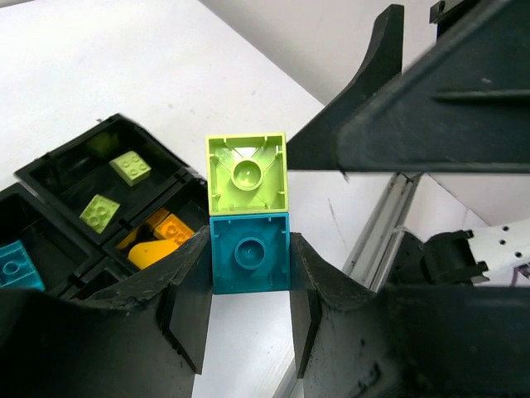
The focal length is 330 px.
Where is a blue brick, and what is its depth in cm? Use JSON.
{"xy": [249, 244], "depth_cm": 13.4}
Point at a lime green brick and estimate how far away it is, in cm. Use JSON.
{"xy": [247, 165], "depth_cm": 13.3}
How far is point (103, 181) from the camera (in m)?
0.447
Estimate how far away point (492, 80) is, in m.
0.098
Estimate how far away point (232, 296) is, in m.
0.444
